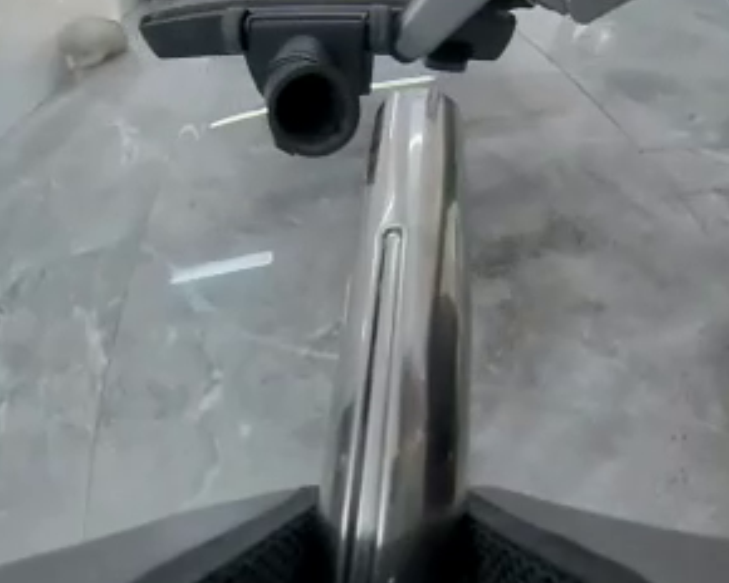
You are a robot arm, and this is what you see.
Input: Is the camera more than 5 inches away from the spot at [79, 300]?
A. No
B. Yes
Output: B.
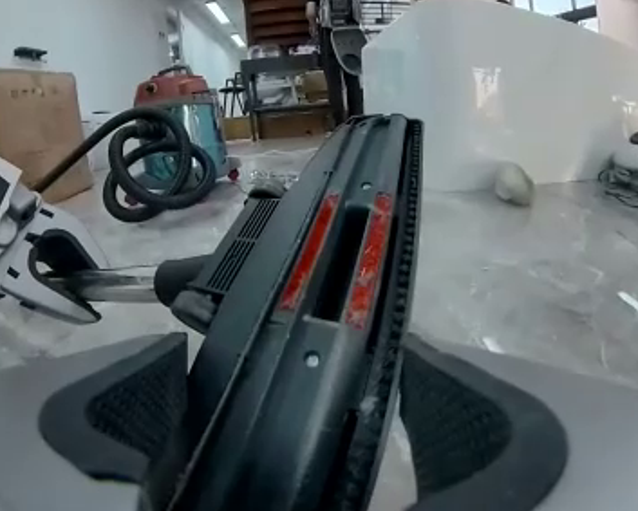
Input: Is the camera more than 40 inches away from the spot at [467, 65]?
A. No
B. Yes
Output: A.
